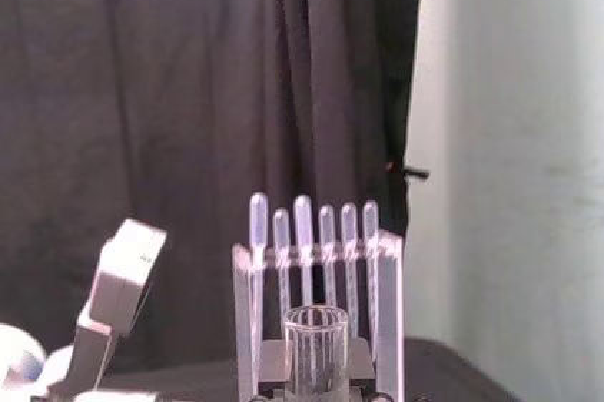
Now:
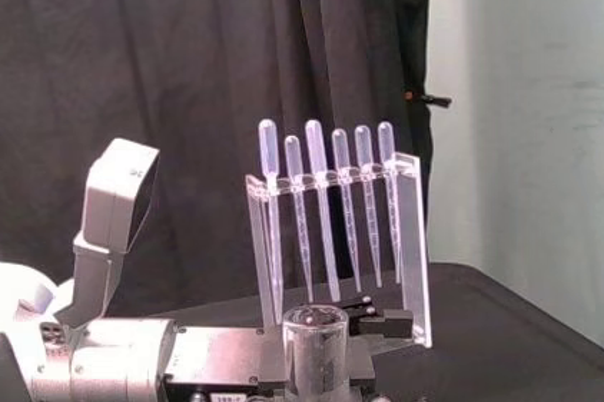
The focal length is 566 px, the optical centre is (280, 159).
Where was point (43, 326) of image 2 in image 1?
[34, 398]
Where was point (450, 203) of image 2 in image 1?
[422, 273]
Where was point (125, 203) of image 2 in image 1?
[133, 288]
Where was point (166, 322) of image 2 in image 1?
[153, 397]
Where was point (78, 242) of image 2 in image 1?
[82, 320]
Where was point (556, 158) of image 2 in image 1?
[527, 238]
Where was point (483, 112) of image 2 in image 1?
[458, 187]
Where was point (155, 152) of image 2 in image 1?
[163, 237]
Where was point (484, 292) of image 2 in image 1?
[455, 372]
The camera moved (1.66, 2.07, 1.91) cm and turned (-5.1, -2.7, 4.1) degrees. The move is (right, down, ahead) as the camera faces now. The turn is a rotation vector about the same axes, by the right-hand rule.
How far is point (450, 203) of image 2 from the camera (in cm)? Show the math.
In image 1: (422, 273)
Lens distortion: small
Without the rotation = (422, 273) rotated by (5.1, 2.7, -4.1) degrees = (455, 211)
Disparity in y = 211 − 203 = 8 px, too small to triangulate
Depth ≈ 135.0 cm
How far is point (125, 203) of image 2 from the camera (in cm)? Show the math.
In image 1: (133, 288)
Lens distortion: small
Without the rotation = (133, 288) rotated by (5.1, 2.7, -4.1) degrees = (171, 244)
Disparity in x = 171 − 125 = 46 px
Pixels from centre = 171 − 280 = -109 px
Depth = (focal length × move right − pixels from centre × move ahead) ÷ disparity = (566 × 1.66 − (-109) × 1.91) ÷ 46 = (939.56 − (-208.19)) ÷ 46 = 1147.75 ÷ 46 = 25.0 cm
